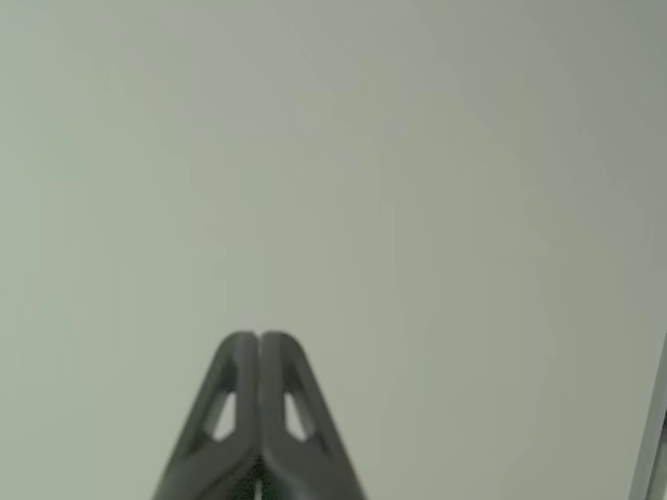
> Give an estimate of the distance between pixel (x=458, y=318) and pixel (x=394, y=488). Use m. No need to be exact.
Measured in 3D, the distance from pixel (x=458, y=318) to pixel (x=394, y=488) is 0.23 metres.
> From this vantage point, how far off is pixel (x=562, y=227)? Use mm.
Looking through the camera, pixel (x=562, y=227) is about 708 millimetres away.
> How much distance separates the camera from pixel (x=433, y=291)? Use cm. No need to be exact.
The depth of pixel (x=433, y=291) is 72 centimetres.
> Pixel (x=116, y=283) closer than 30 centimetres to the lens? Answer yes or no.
no
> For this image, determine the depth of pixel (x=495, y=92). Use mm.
In camera coordinates, pixel (x=495, y=92) has a depth of 655 millimetres.
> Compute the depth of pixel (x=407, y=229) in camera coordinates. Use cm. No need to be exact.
The range from the camera to pixel (x=407, y=229) is 69 centimetres.
